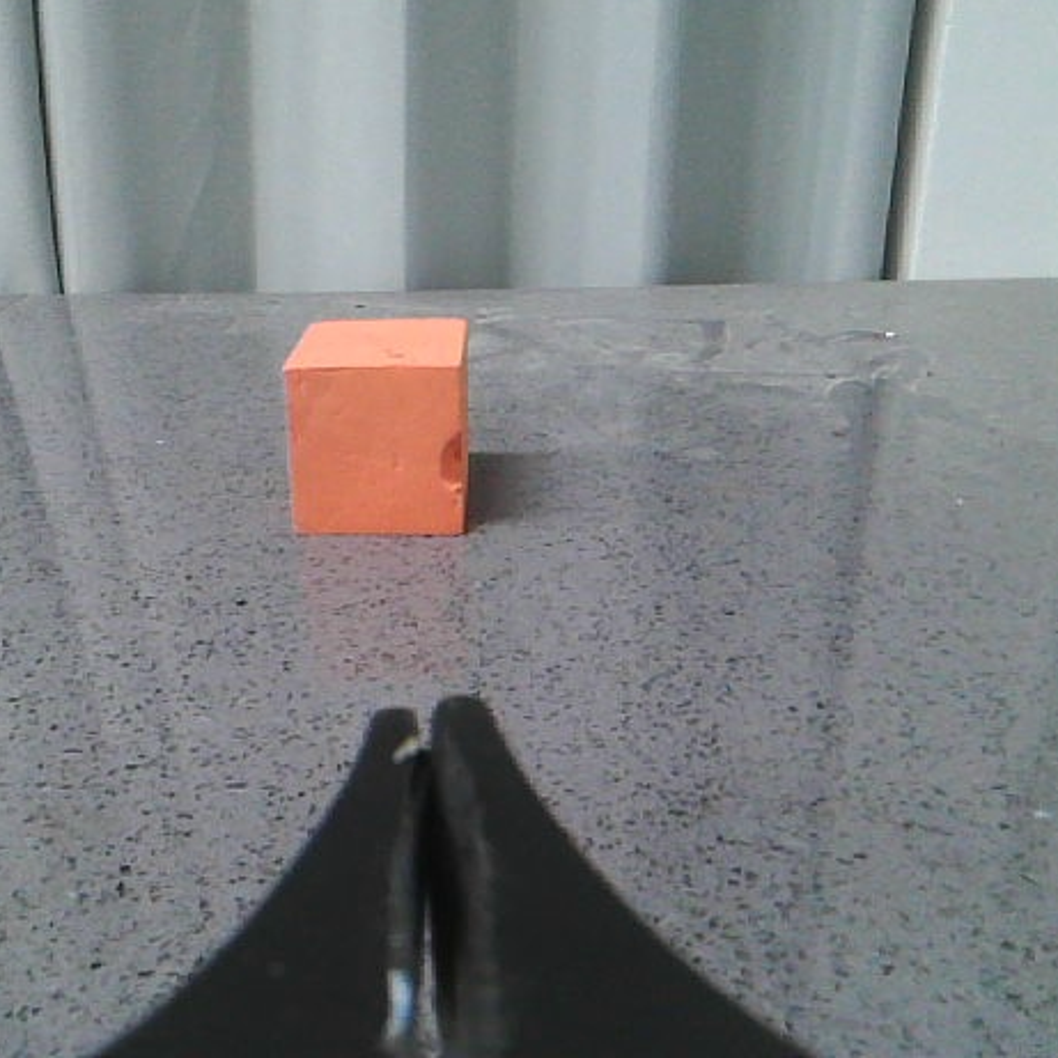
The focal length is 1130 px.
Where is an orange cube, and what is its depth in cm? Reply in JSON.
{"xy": [377, 386], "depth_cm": 37.3}
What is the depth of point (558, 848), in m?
0.08
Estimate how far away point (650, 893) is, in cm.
23.3
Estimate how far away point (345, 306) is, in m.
0.70
